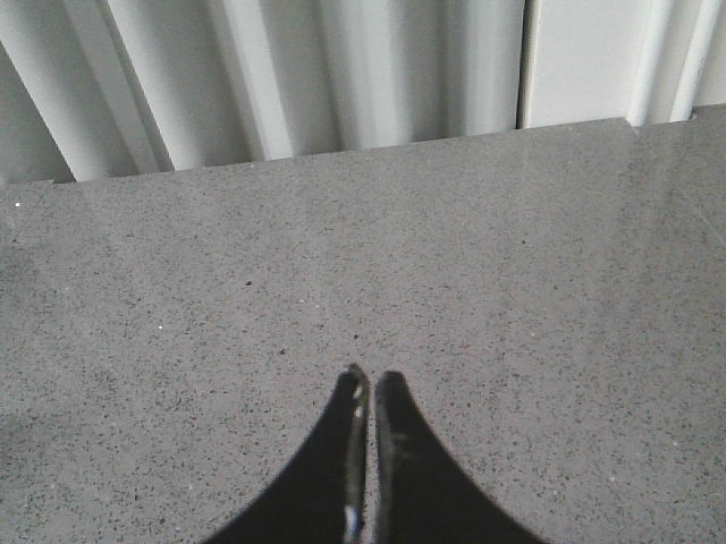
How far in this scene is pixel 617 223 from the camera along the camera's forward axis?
20.12 inches

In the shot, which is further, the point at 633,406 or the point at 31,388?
the point at 31,388

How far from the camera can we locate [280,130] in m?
0.65

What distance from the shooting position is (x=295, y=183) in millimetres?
627

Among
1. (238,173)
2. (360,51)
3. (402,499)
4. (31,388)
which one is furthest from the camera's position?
(238,173)

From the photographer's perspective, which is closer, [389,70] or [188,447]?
[188,447]

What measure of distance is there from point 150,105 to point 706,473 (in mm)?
617

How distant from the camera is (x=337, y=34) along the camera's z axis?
0.59m

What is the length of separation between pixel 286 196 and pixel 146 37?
0.704ft

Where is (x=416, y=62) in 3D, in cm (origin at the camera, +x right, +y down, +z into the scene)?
(5.4, -21.4, 60.6)

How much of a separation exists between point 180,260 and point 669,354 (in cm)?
43.1

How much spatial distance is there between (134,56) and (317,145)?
217mm

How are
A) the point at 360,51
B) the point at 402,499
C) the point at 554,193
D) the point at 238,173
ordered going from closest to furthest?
the point at 402,499 → the point at 554,193 → the point at 360,51 → the point at 238,173

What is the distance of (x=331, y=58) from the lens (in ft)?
2.01

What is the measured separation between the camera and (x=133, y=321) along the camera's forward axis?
493 millimetres

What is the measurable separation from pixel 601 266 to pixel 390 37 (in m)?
0.31

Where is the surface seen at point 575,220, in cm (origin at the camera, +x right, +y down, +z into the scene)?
(19.5, -3.7, 52.2)

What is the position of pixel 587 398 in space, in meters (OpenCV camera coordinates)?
(0.151, 0.095, 0.384)

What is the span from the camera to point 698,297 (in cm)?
43.8

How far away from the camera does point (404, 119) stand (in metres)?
0.65

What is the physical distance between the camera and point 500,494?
1.124 feet

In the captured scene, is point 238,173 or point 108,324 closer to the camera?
point 108,324

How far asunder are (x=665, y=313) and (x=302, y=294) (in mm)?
294
